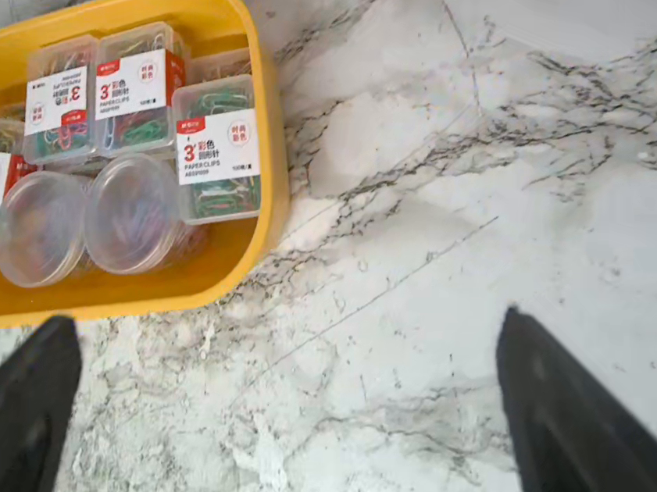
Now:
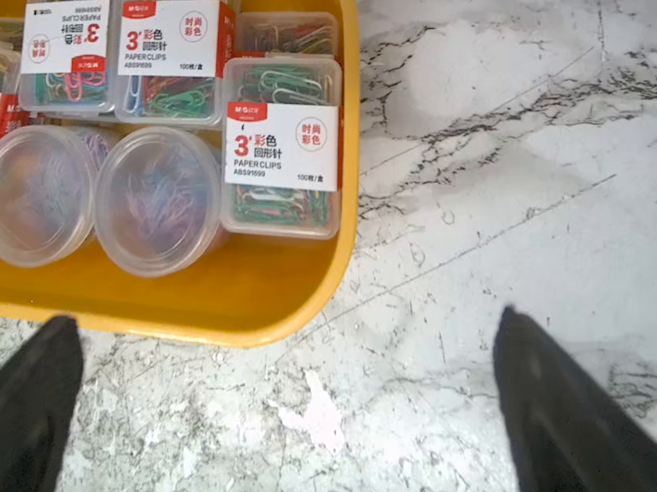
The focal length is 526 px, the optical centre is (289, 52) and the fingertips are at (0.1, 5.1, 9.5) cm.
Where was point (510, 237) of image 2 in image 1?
[414, 280]
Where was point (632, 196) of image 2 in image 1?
[514, 235]
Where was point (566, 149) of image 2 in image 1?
[455, 196]
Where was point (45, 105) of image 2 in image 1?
[45, 157]
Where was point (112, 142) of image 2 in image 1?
[96, 175]
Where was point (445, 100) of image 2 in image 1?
[355, 161]
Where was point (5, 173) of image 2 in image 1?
[16, 216]
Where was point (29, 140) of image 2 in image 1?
[33, 185]
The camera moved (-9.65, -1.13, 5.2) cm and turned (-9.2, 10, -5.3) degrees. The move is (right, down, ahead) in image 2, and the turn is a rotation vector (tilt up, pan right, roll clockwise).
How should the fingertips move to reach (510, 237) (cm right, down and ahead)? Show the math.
Same point in image 1: (414, 280)
Lens distortion: small
Without the rotation = (414, 280) rotated by (9.2, -10, 5.3) degrees = (300, 187)
Disparity in x = 300 - 510 = -210 px
Pixels from centre = 300 - 289 = 11 px
Depth = (focal length * move right - pixels from centre * move ahead) / disparity = (526 * (-9.65) - 11 * 5.2) / (-210) = (-5075.9 - 57.2) / (-210) = -5133.1 / (-210) = 24.4 cm
Right of the camera ~ 10.3 cm
Down from the camera ~ 8.1 cm
From the fingertips = (right, down, depth) - fingertips = (10.3, 8.1, 24.4) - (0.1, 5.1, 9.5) = (10.2, 3.0, 14.9) cm
Between the fingers? no
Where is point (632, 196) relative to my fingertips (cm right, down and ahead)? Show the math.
Same point in image 1: (514, 235)
Lens distortion: small
Without the rotation = (514, 235) rotated by (9.2, -10, 5.3) degrees = (393, 151)
Disparity in x = 393 - 632 = -239 px
Pixels from centre = 393 - 289 = 104 px
Depth = (focal length * move right - pixels from centre * move ahead) / disparity = (526 * (-9.65) - 104 * 5.2) / (-239) = (-5075.9 - 540.8) / (-239) = -5616.7 / (-239) = 23.5 cm
Right of the camera ~ 15.4 cm
Down from the camera ~ 6.0 cm
From the fingertips = (right, down, depth) - fingertips = (15.4, 6.0, 23.5) - (0.1, 5.1, 9.5) = (15.3, 0.9, 14.0) cm
Between the fingers? no
